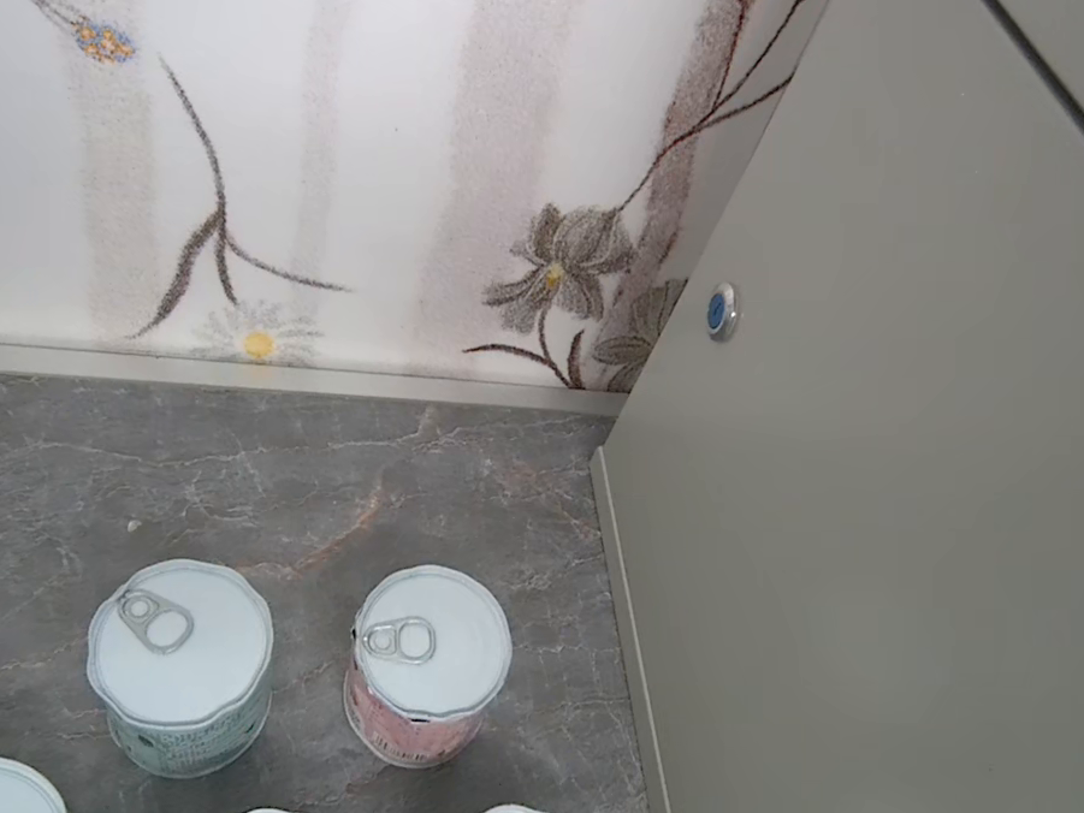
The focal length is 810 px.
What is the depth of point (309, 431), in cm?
50.1
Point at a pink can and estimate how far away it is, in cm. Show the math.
Location: (433, 629)
Endpoints: (353, 657), (505, 677)
Apparent span = sqrt((505 - 353)^2 + (677 - 657)^2) = 153 px
Actual span ≈ 7.1 cm
Depth = focal length * actual span / apparent span = 810 * 7.1 / 153 = 37.6 cm
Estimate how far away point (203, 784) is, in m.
0.378
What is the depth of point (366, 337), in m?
0.548
